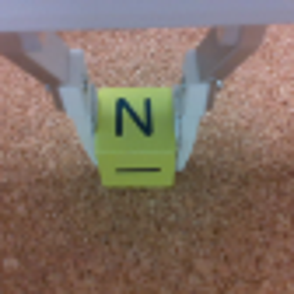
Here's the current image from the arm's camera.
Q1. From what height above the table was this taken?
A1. 0.166 m

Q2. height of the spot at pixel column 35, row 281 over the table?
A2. 0.000 m

